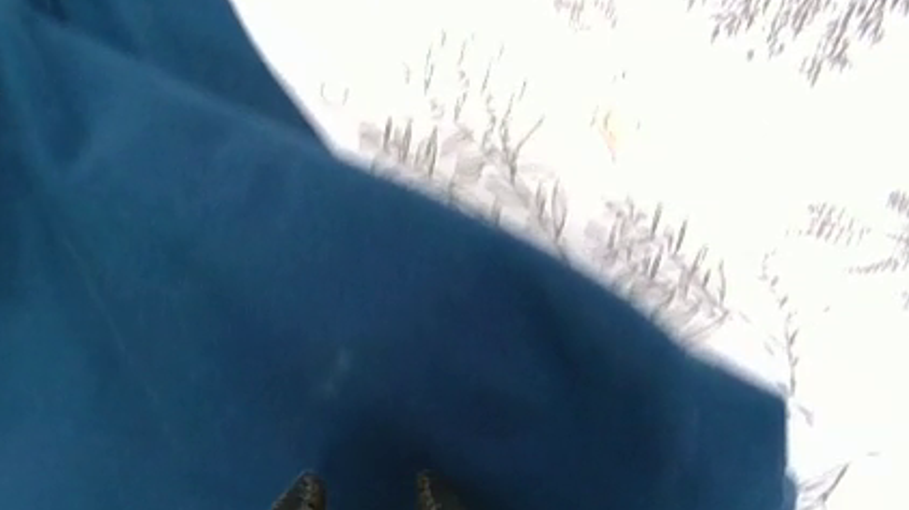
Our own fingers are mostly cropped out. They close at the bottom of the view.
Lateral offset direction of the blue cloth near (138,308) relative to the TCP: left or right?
Looks like left.
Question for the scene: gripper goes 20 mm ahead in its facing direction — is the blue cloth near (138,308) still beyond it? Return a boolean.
true
